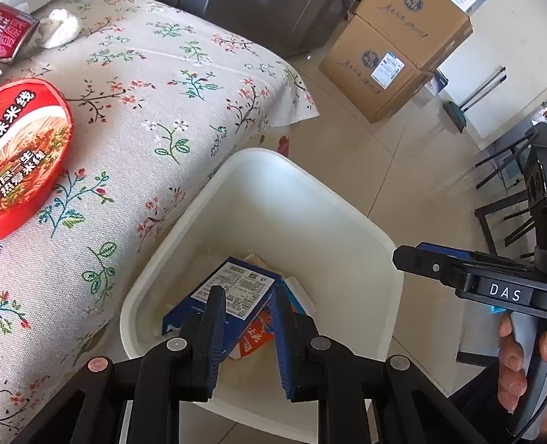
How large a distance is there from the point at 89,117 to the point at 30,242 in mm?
93

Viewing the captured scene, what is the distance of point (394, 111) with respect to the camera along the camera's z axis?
41.01 inches

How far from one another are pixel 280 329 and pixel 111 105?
0.584 feet

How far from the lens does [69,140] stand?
11.0 centimetres

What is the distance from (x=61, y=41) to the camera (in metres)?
0.14

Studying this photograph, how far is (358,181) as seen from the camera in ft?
2.54

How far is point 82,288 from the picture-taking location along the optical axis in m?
0.10

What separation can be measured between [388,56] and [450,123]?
1519mm

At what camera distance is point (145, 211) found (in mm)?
134

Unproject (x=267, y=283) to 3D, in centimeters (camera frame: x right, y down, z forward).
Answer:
(-0.7, 8.3, 34.6)

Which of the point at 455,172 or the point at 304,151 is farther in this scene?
the point at 455,172

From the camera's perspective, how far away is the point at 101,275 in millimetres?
113

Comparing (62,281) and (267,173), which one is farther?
(267,173)

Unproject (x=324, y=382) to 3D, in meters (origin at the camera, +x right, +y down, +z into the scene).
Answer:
(0.015, 0.045, 0.063)

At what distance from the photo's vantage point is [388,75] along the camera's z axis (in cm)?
79.7

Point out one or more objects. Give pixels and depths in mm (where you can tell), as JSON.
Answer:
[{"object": "orange torn carton", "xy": [253, 336]}, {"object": "crumpled white tissue", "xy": [59, 27]}, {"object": "floral cloth", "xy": [155, 80], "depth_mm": 172}, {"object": "blue carton", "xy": [234, 287], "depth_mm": 331}, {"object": "white trash bin", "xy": [266, 178], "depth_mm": 268}]

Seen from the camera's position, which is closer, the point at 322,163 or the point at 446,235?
the point at 322,163

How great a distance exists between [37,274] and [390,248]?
1.029 ft
